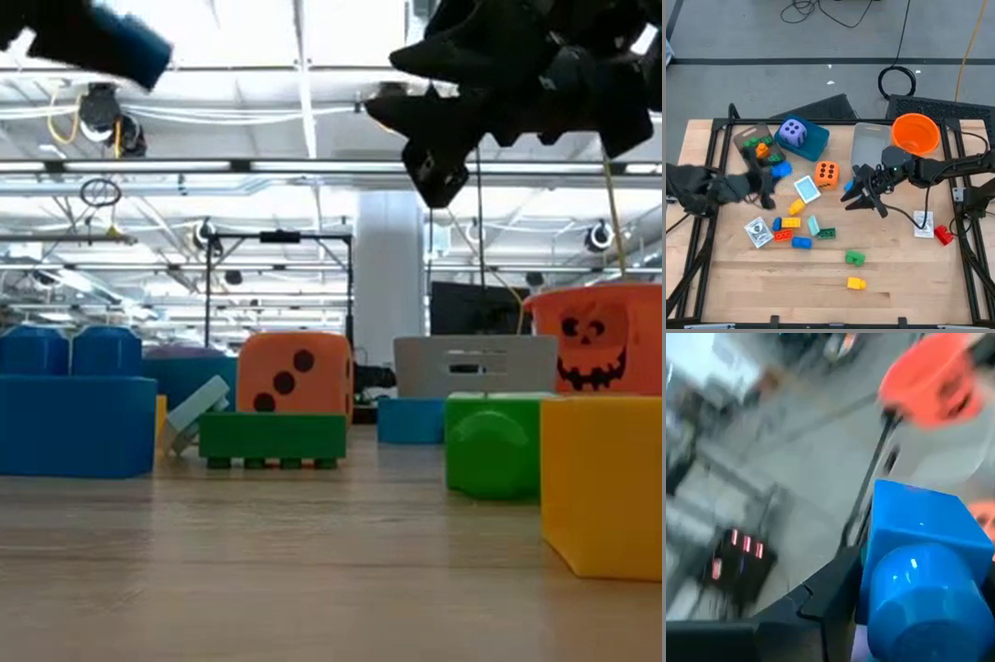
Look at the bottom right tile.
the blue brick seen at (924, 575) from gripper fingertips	5 cm.
